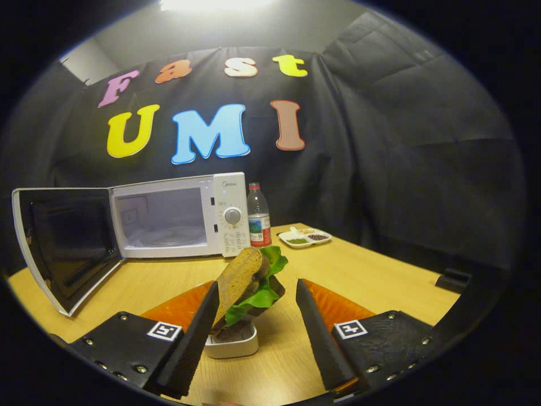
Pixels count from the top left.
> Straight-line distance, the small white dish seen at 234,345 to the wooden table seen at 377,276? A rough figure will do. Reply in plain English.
distance from the small white dish seen at 234,345 to the wooden table seen at 377,276 is roughly 29 centimetres
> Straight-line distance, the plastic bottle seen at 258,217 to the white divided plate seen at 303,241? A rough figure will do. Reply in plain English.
distance from the plastic bottle seen at 258,217 to the white divided plate seen at 303,241 is roughly 17 centimetres
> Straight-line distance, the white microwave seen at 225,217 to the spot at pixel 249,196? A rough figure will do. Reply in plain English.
distance from the white microwave seen at 225,217 to the spot at pixel 249,196 is roughly 9 centimetres
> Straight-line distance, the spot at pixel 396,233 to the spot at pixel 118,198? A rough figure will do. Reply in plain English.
distance from the spot at pixel 396,233 to the spot at pixel 118,198 is roughly 95 centimetres
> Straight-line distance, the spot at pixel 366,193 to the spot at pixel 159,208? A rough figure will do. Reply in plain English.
distance from the spot at pixel 366,193 to the spot at pixel 159,208 is roughly 81 centimetres
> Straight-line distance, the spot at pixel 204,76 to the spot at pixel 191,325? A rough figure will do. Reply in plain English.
distance from the spot at pixel 204,76 to the spot at pixel 191,325 is roughly 111 centimetres
